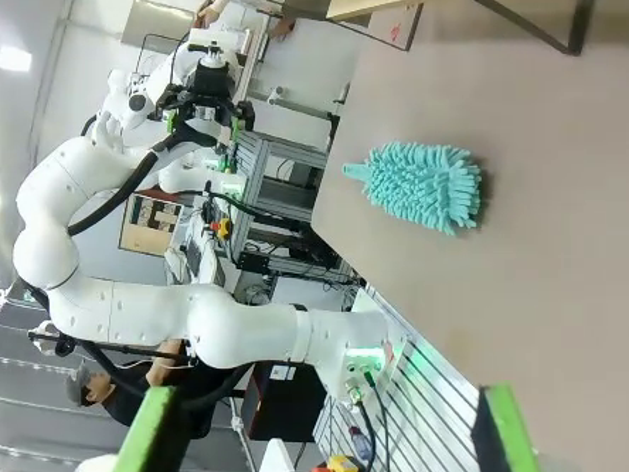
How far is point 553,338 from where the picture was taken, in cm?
Somewhere near 46.5 cm.
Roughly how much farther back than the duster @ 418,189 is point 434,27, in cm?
Point 434,27 is farther by 13.6 cm.
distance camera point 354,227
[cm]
Roughly 92.1 cm.
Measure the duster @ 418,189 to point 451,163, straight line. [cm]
Best guess: 6.2 cm.
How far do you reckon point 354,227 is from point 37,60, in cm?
Just about 451.0 cm.
